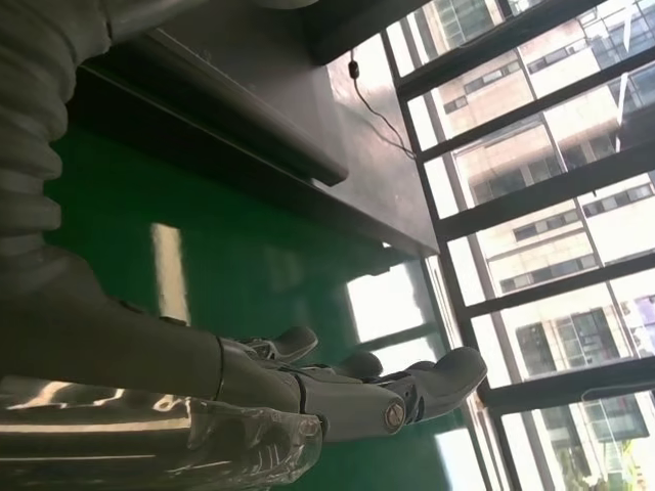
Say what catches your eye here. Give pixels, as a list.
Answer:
- shiny green belt (227, 257)

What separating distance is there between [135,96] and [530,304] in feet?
8.152

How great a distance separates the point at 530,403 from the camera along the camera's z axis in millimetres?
2353

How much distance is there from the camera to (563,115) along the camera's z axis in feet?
7.872

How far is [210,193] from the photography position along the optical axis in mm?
401

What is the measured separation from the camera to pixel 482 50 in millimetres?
2625

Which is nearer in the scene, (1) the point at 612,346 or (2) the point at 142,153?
(2) the point at 142,153

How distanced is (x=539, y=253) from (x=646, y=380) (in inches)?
32.32

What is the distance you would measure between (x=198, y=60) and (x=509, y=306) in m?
2.463

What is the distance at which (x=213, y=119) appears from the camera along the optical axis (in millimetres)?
341

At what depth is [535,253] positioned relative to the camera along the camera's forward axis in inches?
94.23

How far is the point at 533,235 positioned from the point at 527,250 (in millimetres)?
88

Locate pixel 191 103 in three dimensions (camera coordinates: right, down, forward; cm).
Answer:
(-9.6, -10.1, 32.3)

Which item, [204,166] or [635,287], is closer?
[204,166]

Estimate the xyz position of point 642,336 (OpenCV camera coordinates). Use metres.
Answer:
(1.615, 0.465, 2.119)

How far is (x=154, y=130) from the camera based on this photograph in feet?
1.096

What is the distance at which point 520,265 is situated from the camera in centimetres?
242.8
